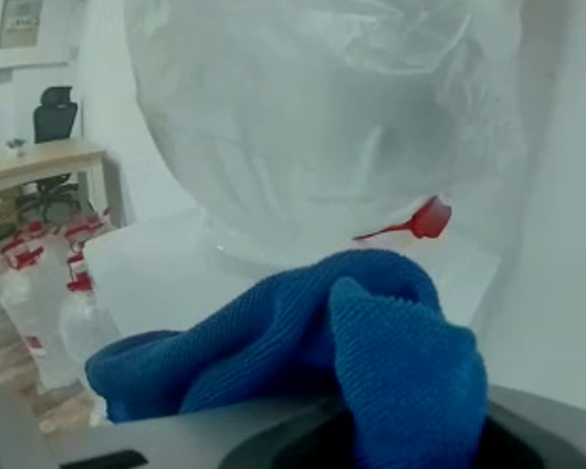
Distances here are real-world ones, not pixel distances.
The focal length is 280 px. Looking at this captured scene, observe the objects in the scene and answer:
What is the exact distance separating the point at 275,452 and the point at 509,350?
308 millimetres

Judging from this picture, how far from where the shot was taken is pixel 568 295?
18.1 centimetres

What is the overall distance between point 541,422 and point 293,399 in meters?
0.07

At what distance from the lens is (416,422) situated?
5.8cm

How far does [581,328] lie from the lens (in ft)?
0.57

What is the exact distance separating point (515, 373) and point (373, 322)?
12.27 inches

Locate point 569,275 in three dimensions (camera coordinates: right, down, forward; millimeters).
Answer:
(247, 39, 177)

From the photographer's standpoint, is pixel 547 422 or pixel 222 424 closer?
pixel 547 422

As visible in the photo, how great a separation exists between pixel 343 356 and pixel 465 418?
0.04 meters

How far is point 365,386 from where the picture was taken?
6.7 cm

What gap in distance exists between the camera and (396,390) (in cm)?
6.3

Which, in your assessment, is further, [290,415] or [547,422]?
[290,415]

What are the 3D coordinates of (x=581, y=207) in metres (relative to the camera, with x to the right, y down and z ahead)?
(0.239, -0.026, 0.160)

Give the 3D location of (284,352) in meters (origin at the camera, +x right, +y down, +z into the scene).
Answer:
(-0.004, 0.037, 0.091)

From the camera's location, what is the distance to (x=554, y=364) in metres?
0.20

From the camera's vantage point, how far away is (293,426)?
0.07 m

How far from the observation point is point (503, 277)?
0.23 meters

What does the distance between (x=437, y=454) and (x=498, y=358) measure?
290mm

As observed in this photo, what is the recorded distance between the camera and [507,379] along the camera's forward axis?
24.7 cm

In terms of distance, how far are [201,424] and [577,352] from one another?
0.33 metres
